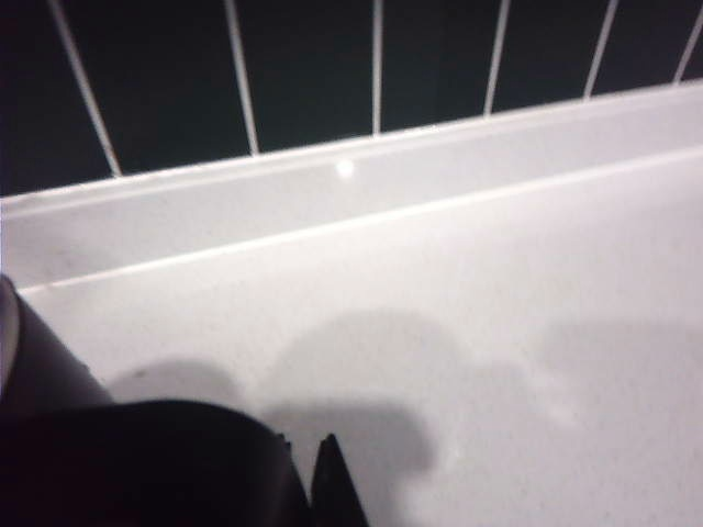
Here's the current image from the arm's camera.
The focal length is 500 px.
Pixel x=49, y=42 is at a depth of 23.4 cm.
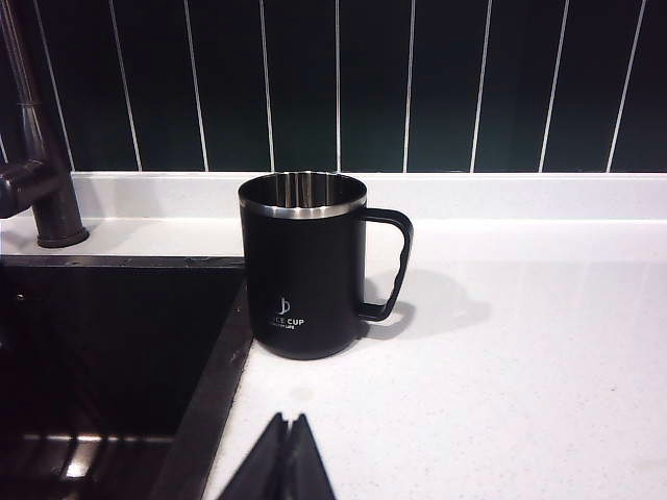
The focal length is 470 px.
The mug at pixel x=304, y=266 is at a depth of 29.2 cm.
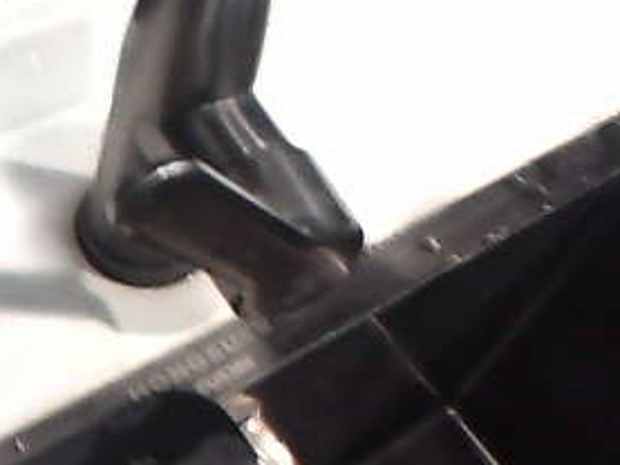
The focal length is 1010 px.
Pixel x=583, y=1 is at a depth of 52.3 cm.
